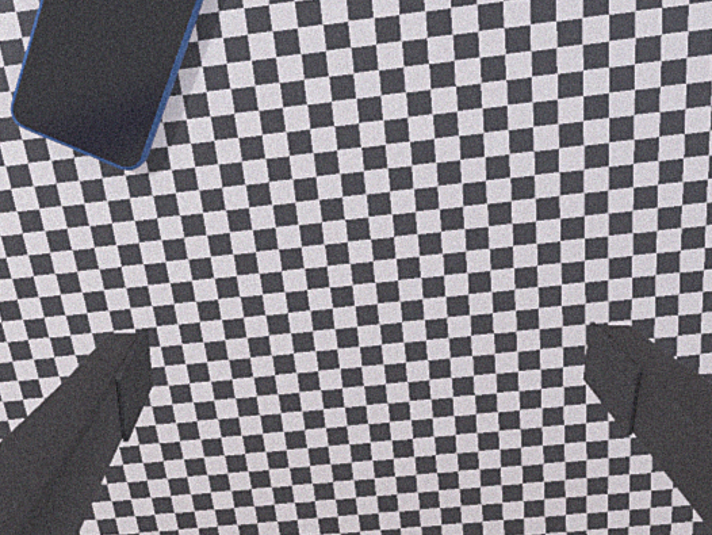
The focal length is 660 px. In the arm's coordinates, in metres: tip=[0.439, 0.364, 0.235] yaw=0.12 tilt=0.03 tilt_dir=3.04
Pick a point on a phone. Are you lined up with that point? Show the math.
Phone: pixel (117, 23)
Spot straight below the gripper: (343, 152)
Error right in the picture ≈ -0.108 m
Error up in the picture ≈ 0.064 m
Picture right, in the arm's axes = (cos(yaw), sin(yaw)) = (cos(0.12), sin(0.12)) = (0.993, 0.120)
Picture up, in the arm's axes = (-sin(yaw), cos(yaw)) = (-0.120, 0.993)
Move = error right · picture right + error up · picture up = -0.108 · (0.993, 0.120) + 0.064 · (-0.120, 0.993) = (-0.115, 0.051) m
New position = tip + move = (0.439, 0.364) + (-0.115, 0.051) = (0.324, 0.415) m
Length of the move = √((-0.115)² + 0.051²) = 0.126 m
Lined up (within 0.02 m)? 0.126 ≥ 0.02, so no
